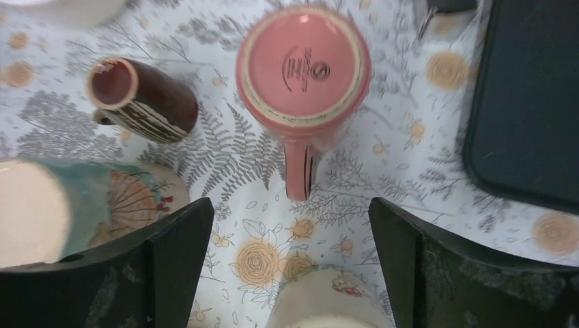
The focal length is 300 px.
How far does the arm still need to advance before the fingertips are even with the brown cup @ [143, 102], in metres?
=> 0.105 m
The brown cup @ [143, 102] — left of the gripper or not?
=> yes
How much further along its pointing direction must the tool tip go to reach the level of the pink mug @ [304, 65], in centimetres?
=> 8.6 cm
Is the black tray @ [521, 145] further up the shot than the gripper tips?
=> yes
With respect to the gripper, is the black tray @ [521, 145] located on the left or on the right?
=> right
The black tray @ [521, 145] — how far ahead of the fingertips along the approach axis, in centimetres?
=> 11.3 cm
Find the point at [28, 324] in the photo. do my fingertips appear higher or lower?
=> higher
